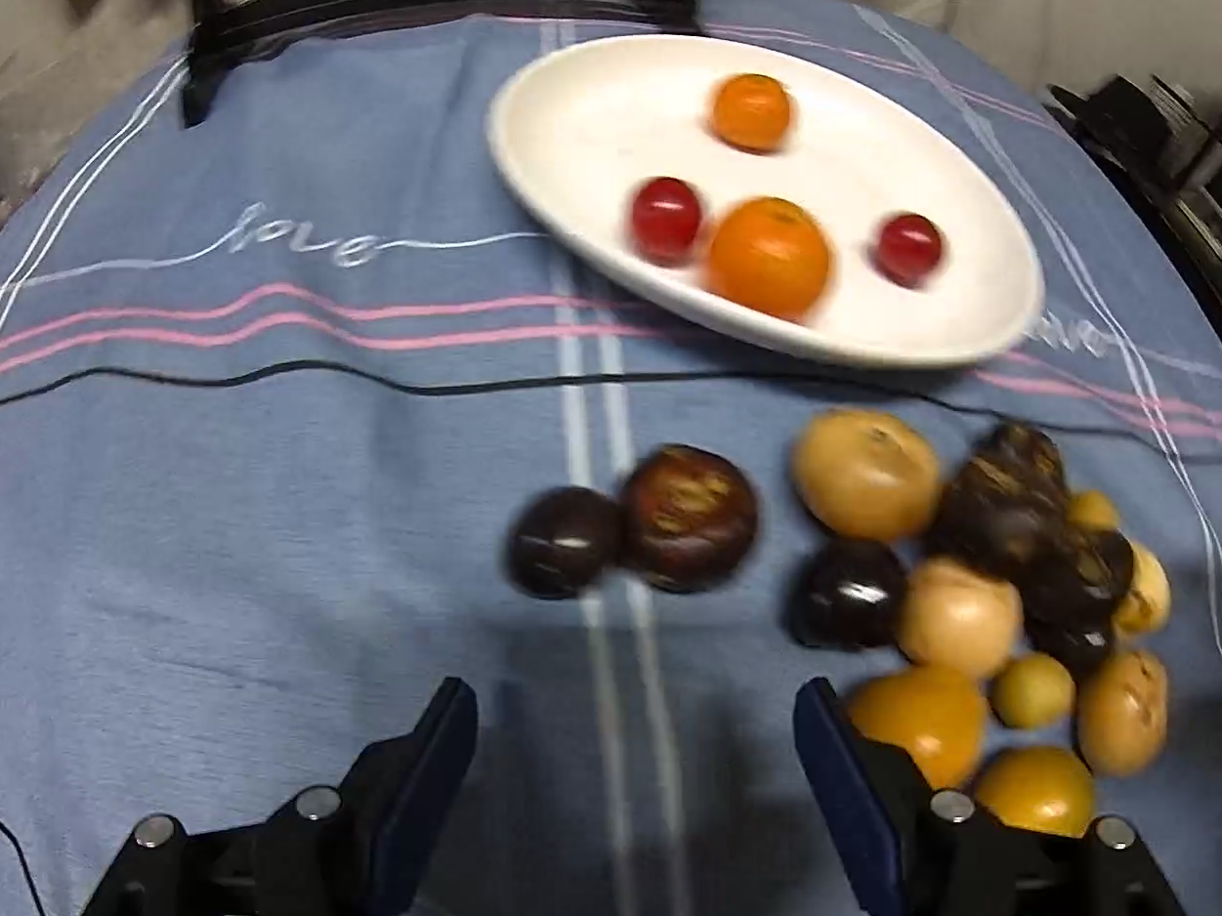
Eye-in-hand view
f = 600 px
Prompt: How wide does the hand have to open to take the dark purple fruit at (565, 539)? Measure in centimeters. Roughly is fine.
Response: Around 3 cm, I'd say.

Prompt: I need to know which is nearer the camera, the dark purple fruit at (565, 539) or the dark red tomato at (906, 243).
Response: The dark purple fruit is closer to the camera.

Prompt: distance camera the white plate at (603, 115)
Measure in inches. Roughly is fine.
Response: Estimated at 10 in.

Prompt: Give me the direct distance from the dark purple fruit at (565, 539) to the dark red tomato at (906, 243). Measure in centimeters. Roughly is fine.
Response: Estimated: 19 cm.

